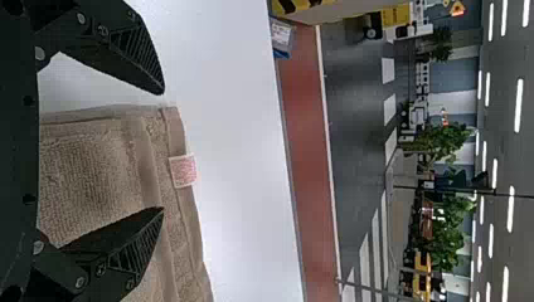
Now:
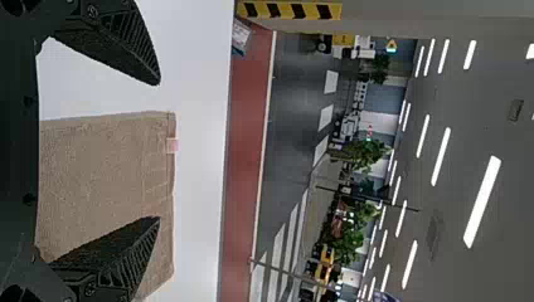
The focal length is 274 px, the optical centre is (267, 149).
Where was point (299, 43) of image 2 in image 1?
[345, 34]
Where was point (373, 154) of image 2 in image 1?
[455, 139]
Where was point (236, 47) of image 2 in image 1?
[278, 48]
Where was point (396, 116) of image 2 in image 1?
[472, 91]
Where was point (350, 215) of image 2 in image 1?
[440, 213]
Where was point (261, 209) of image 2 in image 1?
[338, 222]
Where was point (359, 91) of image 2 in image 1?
[421, 74]
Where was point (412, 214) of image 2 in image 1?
[528, 202]
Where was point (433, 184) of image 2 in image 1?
out of view
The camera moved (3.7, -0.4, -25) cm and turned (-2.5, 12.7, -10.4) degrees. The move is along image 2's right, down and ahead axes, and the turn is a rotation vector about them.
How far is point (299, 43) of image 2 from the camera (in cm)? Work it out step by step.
In image 1: (345, 34)
Lens distortion: small
Without the rotation = (345, 34) rotated by (2.5, -12.7, 10.4) degrees = (303, 36)
Shift in y = 36 - 43 = -7 px, too small to triangulate
Depth by eye: about 386.2 cm
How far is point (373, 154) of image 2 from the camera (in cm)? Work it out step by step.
In image 1: (455, 139)
Lens distortion: small
Without the rotation = (455, 139) rotated by (2.5, -12.7, 10.4) degrees = (377, 154)
Shift in x = 377 - 373 = 4 px, too small to triangulate
Depth by eye: about 889.5 cm
